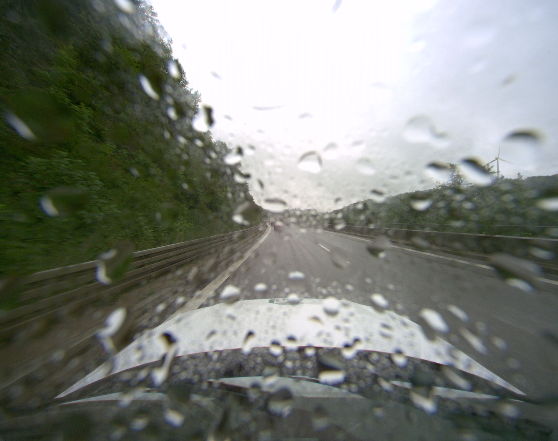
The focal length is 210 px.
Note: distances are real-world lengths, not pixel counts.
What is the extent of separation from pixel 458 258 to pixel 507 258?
130 centimetres

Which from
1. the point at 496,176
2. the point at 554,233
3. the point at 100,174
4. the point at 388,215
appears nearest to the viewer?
the point at 100,174

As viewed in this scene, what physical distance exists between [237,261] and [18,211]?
576cm

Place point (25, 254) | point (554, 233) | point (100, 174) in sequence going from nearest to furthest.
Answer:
point (25, 254)
point (100, 174)
point (554, 233)

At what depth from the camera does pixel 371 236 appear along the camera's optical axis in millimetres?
17190

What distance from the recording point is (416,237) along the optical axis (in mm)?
12500

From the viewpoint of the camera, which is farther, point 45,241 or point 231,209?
point 231,209

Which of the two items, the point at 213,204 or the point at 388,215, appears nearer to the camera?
the point at 213,204

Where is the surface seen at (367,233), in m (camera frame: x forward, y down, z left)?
(19.48, 1.34, -7.85)

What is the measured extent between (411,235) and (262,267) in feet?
34.3

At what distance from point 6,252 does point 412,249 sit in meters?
13.5

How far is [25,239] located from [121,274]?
9.35ft

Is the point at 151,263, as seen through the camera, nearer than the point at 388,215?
Yes

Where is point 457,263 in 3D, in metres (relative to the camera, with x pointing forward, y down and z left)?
(7.12, 1.49, -5.95)

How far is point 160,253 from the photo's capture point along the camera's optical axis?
5093 mm

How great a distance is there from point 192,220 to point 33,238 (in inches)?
316

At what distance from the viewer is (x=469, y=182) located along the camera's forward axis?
19122 mm

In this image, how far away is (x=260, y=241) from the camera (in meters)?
15.7

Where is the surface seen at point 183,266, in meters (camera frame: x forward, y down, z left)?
(6.31, 1.41, 3.01)

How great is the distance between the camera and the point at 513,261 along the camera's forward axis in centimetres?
657

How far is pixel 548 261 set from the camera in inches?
243

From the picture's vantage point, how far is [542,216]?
12.2m

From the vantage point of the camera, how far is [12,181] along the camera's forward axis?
635 cm
